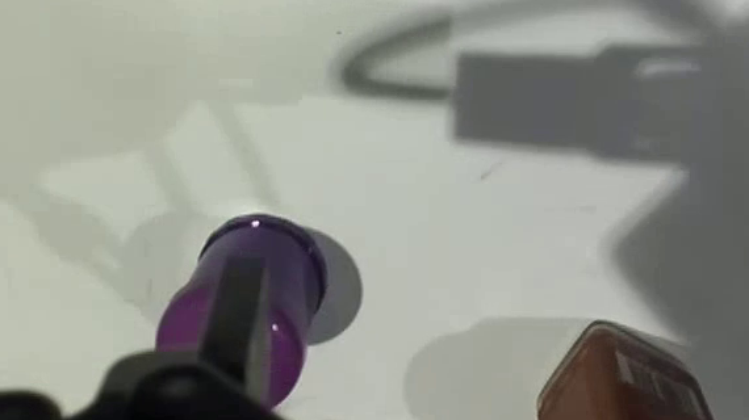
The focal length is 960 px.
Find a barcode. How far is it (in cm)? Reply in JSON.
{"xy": [662, 386], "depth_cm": 31.1}
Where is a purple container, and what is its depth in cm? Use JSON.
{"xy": [259, 235], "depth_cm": 33.0}
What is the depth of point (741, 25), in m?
0.29
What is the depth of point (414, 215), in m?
0.33
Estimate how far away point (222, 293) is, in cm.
14.2
